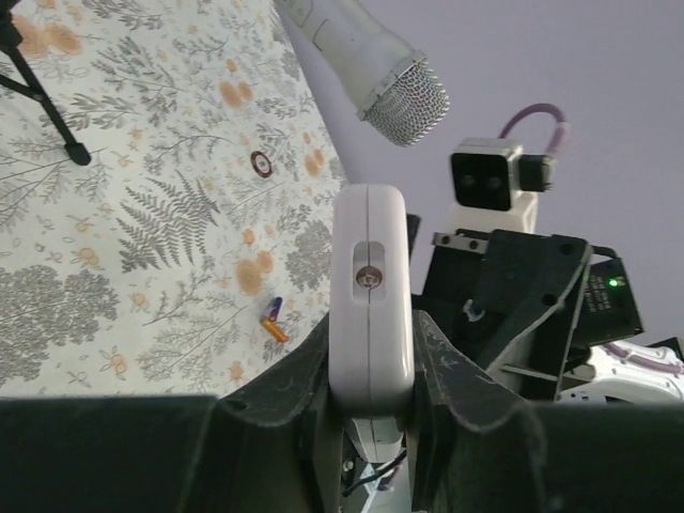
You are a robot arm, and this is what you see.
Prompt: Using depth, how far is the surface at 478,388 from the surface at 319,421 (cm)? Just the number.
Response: 2.9

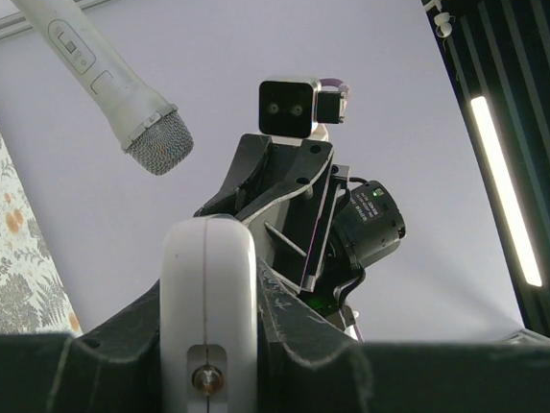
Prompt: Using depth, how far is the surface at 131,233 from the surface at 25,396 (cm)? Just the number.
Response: 87.2

